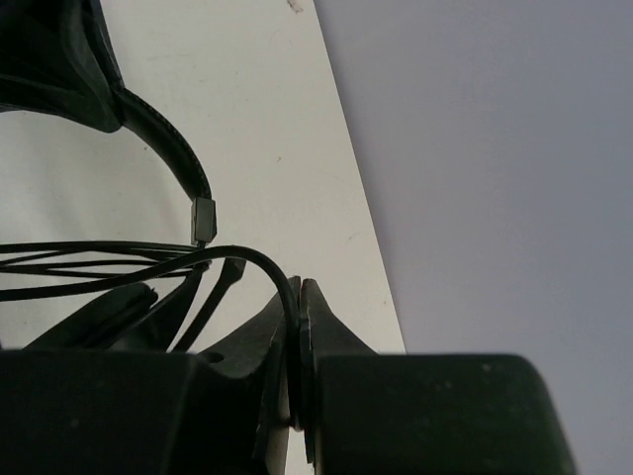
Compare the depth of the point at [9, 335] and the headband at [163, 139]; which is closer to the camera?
headband at [163, 139]
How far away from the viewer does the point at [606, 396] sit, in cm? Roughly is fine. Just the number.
50
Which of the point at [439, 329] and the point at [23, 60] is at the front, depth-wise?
point at [23, 60]
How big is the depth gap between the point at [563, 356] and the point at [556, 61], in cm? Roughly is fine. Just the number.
7
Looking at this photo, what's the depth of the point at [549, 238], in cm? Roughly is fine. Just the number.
50
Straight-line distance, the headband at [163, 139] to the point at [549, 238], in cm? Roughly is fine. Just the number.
49
